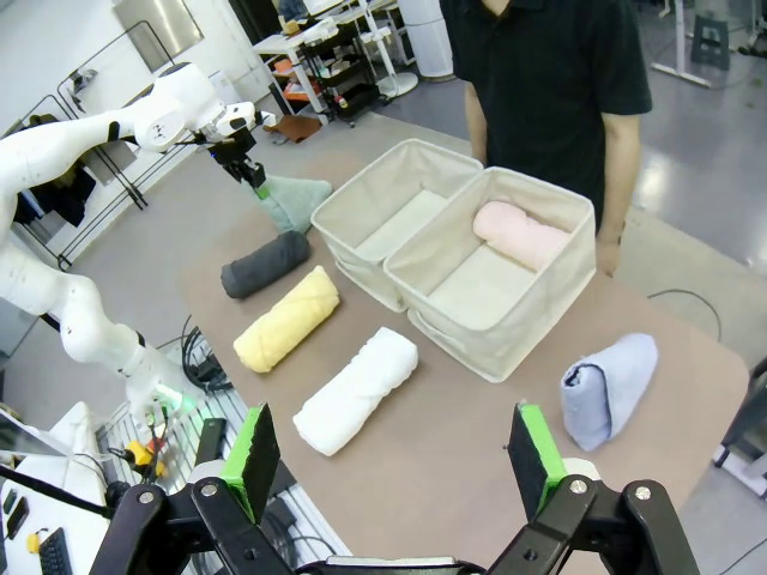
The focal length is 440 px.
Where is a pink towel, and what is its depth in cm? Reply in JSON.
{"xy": [505, 227], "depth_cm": 71.4}
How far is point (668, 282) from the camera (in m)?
1.540
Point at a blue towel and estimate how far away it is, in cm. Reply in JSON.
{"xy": [603, 388], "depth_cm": 43.4}
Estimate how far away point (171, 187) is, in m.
3.719
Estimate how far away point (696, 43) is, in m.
2.266
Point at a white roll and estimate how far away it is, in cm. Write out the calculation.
Pixel: (333, 413)
Endpoints: (306, 442), (408, 340)
Size in the image = √((408 - 306)² + (442 - 340)²) = 144 px
Actual size ≈ 21.5 cm
Depth = focal length × actual size / size in the image = 440 × 21.5 / 144 = 65.7 cm
